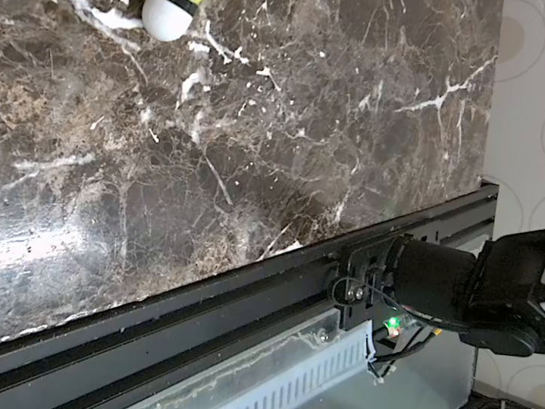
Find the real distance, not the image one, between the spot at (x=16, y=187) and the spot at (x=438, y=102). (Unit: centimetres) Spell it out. fifty centimetres
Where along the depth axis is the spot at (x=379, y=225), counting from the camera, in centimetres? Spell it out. fifty-five centimetres
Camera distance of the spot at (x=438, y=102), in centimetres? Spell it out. sixty-two centimetres
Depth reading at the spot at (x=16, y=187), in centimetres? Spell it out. twenty-two centimetres
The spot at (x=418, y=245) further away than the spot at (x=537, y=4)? no
